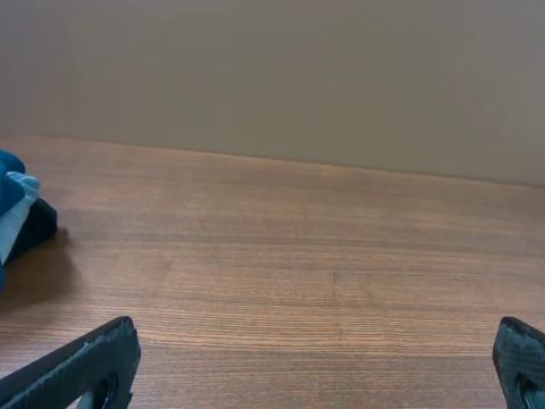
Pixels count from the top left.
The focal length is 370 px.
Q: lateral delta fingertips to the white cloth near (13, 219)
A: Left 24.7 centimeters
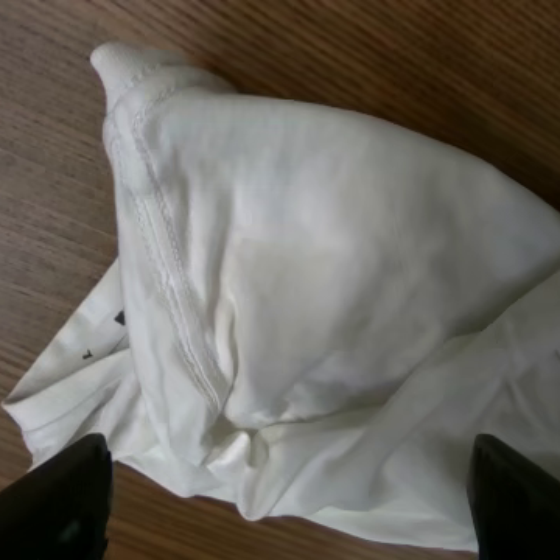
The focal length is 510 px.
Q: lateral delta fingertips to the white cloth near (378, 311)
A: Right 2.8 centimeters
